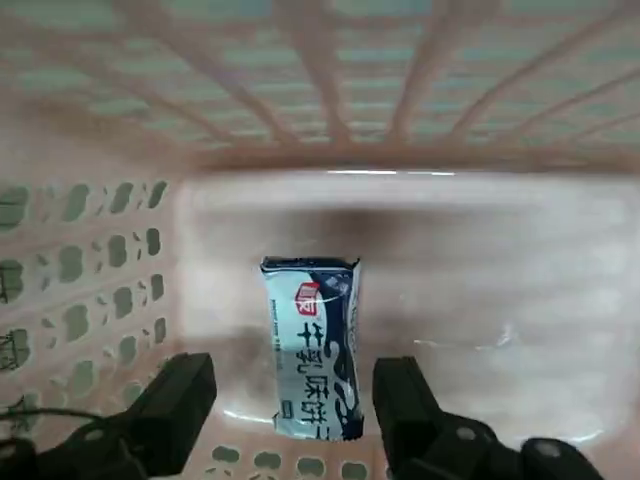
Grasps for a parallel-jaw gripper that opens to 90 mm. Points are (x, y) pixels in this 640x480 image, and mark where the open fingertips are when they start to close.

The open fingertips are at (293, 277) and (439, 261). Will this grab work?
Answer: No

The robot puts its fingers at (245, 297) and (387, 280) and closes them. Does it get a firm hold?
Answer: Yes

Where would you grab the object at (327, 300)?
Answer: [[255, 342], [378, 342]]

